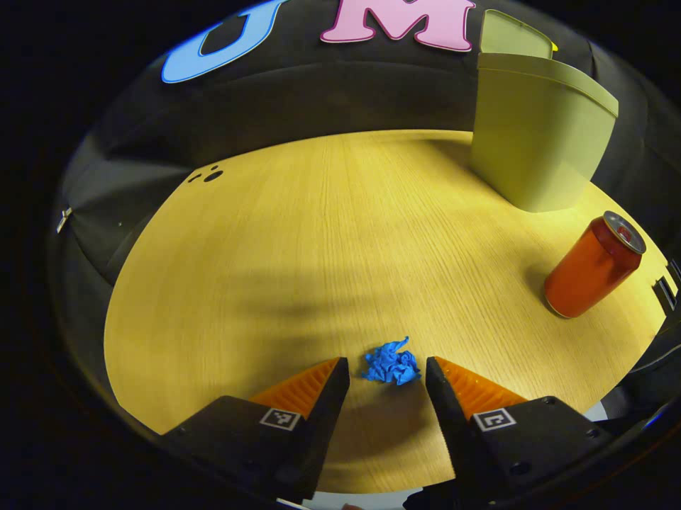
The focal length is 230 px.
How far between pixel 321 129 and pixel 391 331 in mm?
541

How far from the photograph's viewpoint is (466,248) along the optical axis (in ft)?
0.706

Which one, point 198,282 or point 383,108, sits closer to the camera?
point 198,282

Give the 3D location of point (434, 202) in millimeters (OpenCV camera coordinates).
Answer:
(122, -80, 274)

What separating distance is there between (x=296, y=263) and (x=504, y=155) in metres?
0.328

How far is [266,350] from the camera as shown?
0.171m

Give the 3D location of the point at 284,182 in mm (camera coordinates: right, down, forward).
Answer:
(-97, -136, 355)

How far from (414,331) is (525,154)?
288mm

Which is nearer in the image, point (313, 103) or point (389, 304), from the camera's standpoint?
point (389, 304)

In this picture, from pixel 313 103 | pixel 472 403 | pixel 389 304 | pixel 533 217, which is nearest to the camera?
pixel 472 403

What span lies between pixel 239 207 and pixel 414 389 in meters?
0.345

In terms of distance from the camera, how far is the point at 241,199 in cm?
34.0

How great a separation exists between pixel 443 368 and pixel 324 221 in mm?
219

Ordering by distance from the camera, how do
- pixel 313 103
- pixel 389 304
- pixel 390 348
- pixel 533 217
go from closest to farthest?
1. pixel 390 348
2. pixel 389 304
3. pixel 533 217
4. pixel 313 103

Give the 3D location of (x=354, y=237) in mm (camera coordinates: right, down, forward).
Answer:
(15, -22, 247)

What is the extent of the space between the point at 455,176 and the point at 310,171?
246mm

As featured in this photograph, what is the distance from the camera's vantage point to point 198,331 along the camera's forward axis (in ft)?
0.623

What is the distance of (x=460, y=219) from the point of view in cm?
24.6

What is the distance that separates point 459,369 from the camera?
106mm

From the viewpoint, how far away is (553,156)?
0.514ft

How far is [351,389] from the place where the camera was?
140 millimetres

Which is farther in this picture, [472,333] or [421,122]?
[421,122]

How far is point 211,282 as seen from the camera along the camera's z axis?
23.1 cm
